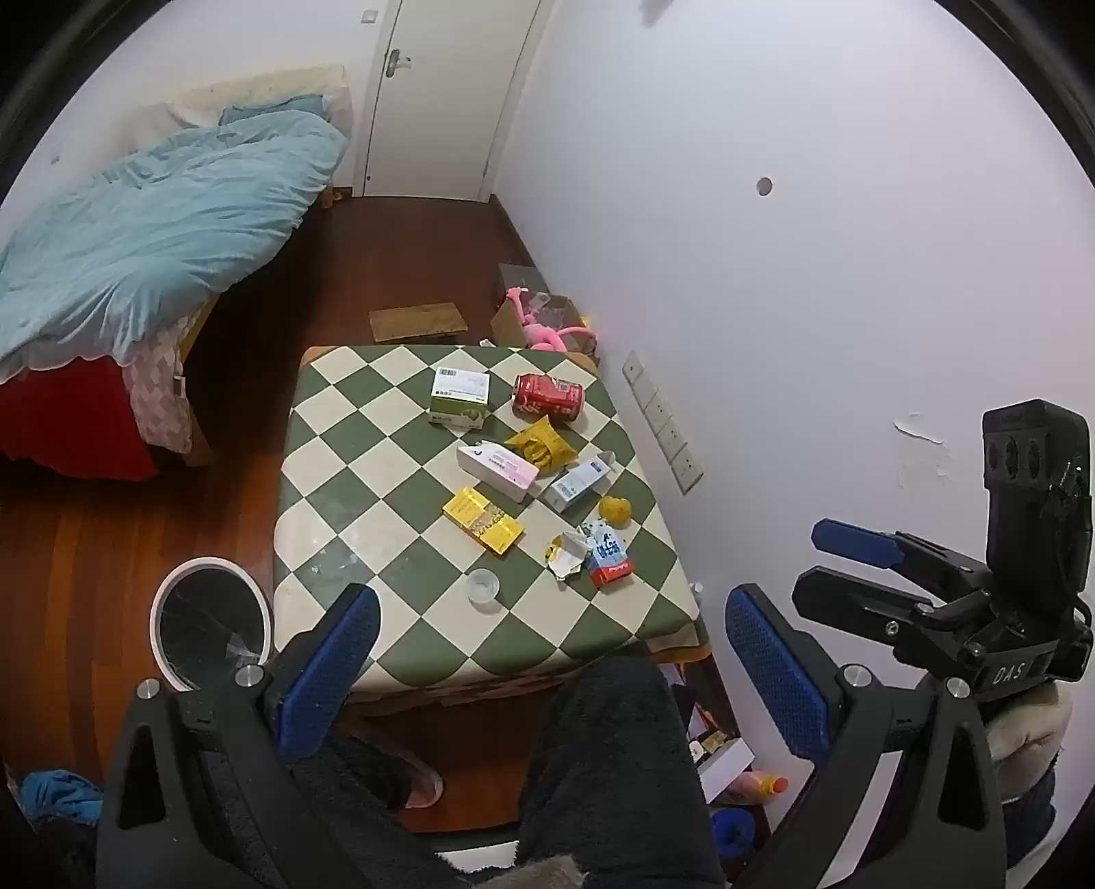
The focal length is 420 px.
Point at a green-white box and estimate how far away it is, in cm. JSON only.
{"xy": [460, 395], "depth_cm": 60.4}
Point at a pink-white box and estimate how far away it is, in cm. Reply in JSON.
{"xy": [495, 469], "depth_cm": 57.6}
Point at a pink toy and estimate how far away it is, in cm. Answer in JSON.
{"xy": [550, 338], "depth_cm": 124.5}
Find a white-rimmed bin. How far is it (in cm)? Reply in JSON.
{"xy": [208, 626], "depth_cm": 57.1}
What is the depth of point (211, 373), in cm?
101.9
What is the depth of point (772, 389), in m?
0.757
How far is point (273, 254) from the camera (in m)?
0.875
